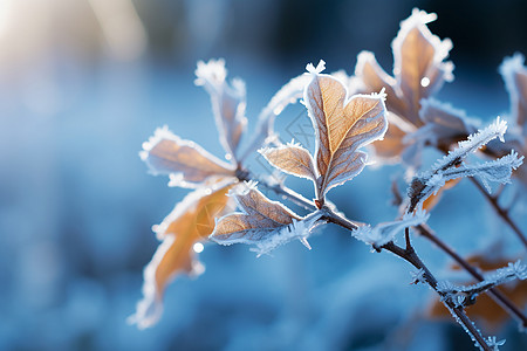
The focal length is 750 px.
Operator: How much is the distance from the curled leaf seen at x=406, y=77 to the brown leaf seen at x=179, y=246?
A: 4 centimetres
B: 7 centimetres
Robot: B
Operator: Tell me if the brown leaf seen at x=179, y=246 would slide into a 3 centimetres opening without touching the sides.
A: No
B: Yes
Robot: B
